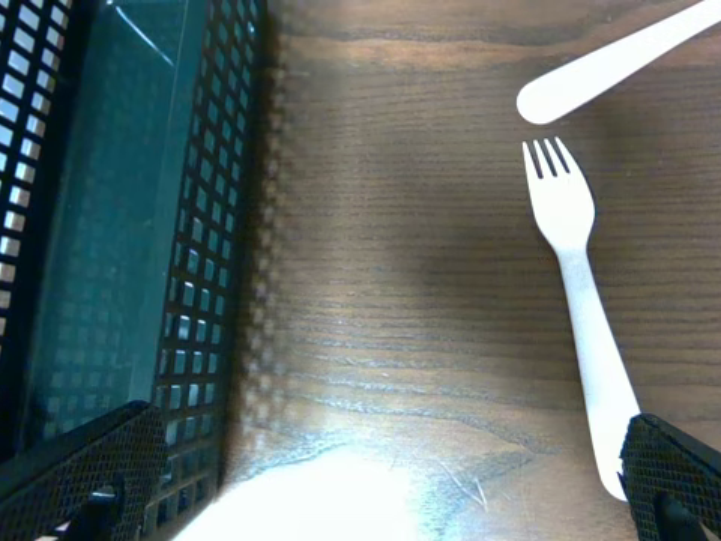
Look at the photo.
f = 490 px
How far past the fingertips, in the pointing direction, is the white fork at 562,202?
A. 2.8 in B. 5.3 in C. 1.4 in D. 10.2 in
B.
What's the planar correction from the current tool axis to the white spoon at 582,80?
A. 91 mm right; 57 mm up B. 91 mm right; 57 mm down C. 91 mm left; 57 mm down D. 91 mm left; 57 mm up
A.
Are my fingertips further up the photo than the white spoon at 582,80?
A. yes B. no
B.
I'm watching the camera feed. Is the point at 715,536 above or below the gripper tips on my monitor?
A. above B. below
B.
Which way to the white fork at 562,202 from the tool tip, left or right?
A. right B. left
A.
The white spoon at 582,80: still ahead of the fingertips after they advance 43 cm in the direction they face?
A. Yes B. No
B.
